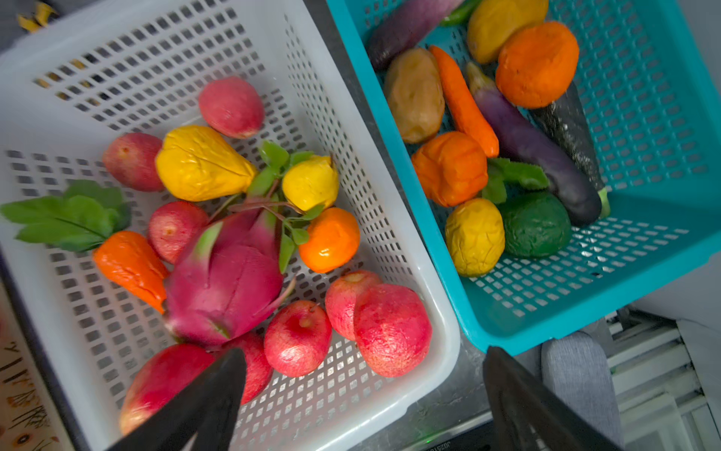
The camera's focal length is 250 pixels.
Of the two sideways gaps around the pear, is the gap to the left border the larger one?
Answer: no
To tow the pear closer to the centre of the photo, which side of it should the rope be tied to, left or right?
Answer: right
